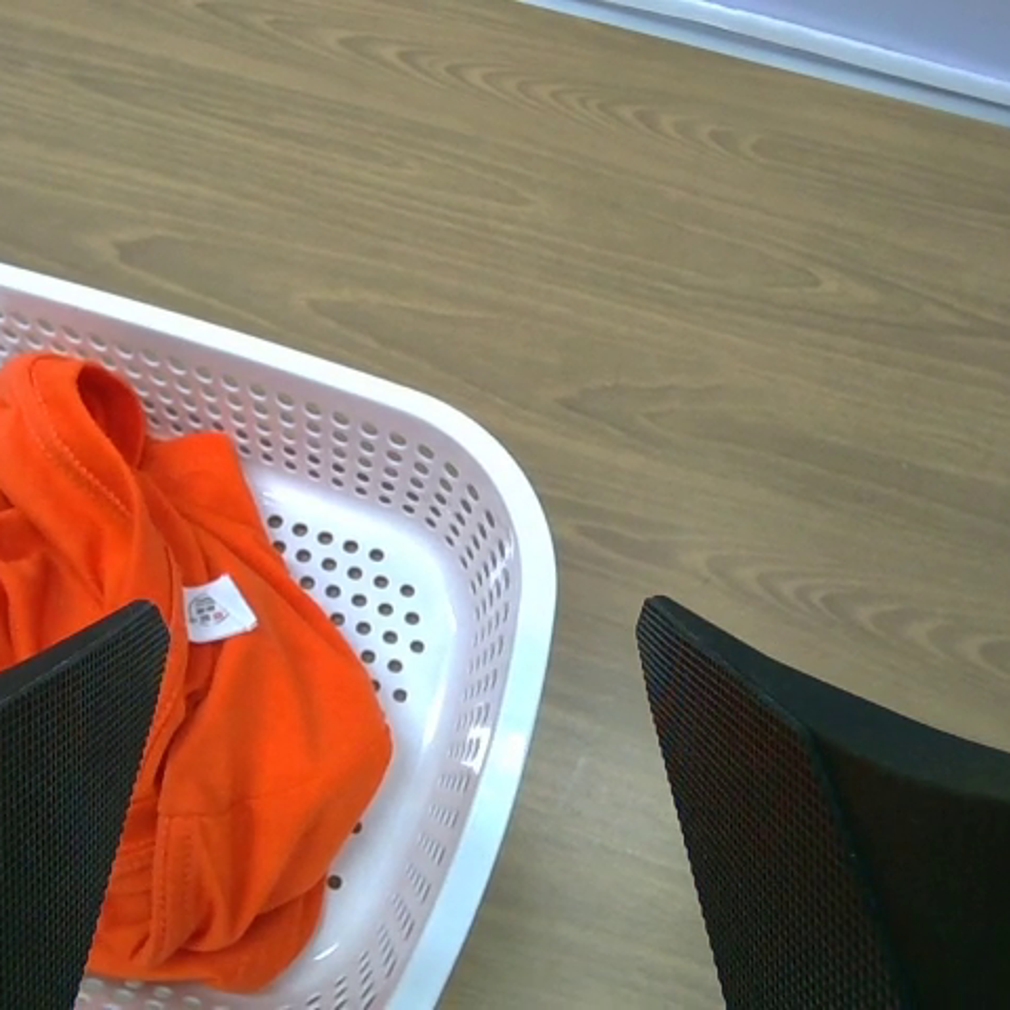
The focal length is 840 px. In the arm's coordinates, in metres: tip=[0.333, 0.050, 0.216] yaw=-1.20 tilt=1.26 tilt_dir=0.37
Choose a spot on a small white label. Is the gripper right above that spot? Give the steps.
Small white label: pixel (219, 615)
Spot straight below the gripper: (414, 746)
Error right in the image ~ -0.067 m
Error up in the image ~ 0.039 m
Image right, in the arm's axes = (cos(yaw), sin(yaw)) = (cos(-1.20), sin(-1.20)) = (0.362, -0.932)
Image up, in the arm's axes = (-sin(yaw), cos(yaw)) = (0.932, 0.362)
Move = error right * image right + error up * image up = -0.067 * (0.362, -0.932) + 0.039 * (0.932, 0.362) = (0.012, 0.077) m
Target = tip + move = (0.333, 0.050) + (0.012, 0.077) = (0.345, 0.127) m
Distance to move = sqrt(0.012**2 + 0.077**2) = 0.078 m
Lined up (within 0.02 m)? 0.078 >= 0.02, so no
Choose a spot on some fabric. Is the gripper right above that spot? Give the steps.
Fabric: pixel (36, 514)
Spot straight below the gripper: (414, 746)
Error right in the image ~ -0.137 m
Error up in the image ~ 0.076 m
Image right, in the arm's axes = (cos(yaw), sin(yaw)) = (cos(-1.20), sin(-1.20)) = (0.362, -0.932)
Image up, in the arm's axes = (-sin(yaw), cos(yaw)) = (0.932, 0.362)
Move = error right * image right + error up * image up = -0.137 * (0.362, -0.932) + 0.076 * (0.932, 0.362) = (0.021, 0.155) m
Target = tip + move = (0.333, 0.050) + (0.021, 0.155) = (0.354, 0.205) m
Distance to move = sqrt(0.021**2 + 0.155**2) = 0.156 m
Lined up (within 0.02 m)? 0.156 >= 0.02, so no
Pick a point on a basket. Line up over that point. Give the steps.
Basket: pixel (402, 514)
Spot straight below the gripper: (414, 746)
Error right in the image ~ -0.005 m
Error up in the image ~ 0.095 m
Image right, in the arm's axes = (cos(yaw), sin(yaw)) = (cos(-1.20), sin(-1.20)) = (0.362, -0.932)
Image up, in the arm's axes = (-sin(yaw), cos(yaw)) = (0.932, 0.362)
Move = error right * image right + error up * image up = -0.005 * (0.362, -0.932) + 0.095 * (0.932, 0.362) = (0.087, 0.039) m
Target = tip + move = (0.333, 0.050) + (0.087, 0.039) = (0.420, 0.089) m
Distance to move = sqrt(0.087**2 + 0.039**2) = 0.095 m
Lined up before the move (within 0.02 m)? 0.095 >= 0.02, so no
